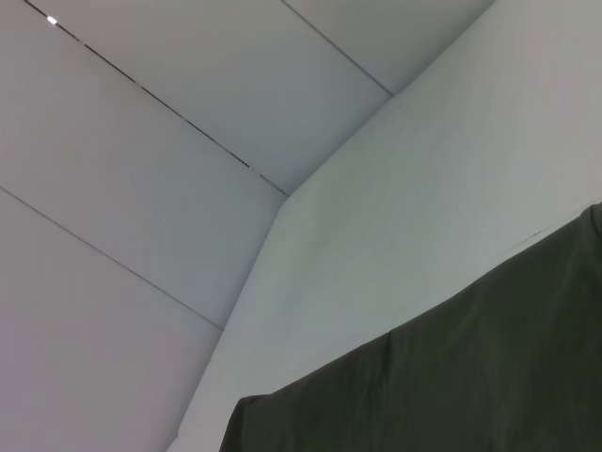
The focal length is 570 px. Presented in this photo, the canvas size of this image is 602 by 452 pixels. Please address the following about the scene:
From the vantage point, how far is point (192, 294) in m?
1.137

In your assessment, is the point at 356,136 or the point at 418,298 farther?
the point at 356,136

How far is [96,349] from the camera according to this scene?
98.7 cm

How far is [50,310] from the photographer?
975 millimetres

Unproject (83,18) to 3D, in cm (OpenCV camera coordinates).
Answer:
(-46.4, -43.4, 119.6)

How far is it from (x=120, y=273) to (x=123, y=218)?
0.384ft

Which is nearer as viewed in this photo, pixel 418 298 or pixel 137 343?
pixel 418 298

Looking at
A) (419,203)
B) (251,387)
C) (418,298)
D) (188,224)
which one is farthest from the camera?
(188,224)

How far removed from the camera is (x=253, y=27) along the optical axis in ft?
3.551

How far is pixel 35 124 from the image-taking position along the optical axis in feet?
3.661

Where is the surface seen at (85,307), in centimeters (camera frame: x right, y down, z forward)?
(-38.8, 14.0, 100.8)

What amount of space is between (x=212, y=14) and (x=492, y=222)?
0.794 metres

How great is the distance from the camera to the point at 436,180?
0.660 meters

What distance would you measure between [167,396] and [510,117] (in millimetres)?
745

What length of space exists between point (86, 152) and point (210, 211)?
27.6cm

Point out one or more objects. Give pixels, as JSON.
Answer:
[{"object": "shirt", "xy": [451, 386]}]

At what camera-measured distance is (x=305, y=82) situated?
1128mm

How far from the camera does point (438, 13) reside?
0.949 meters
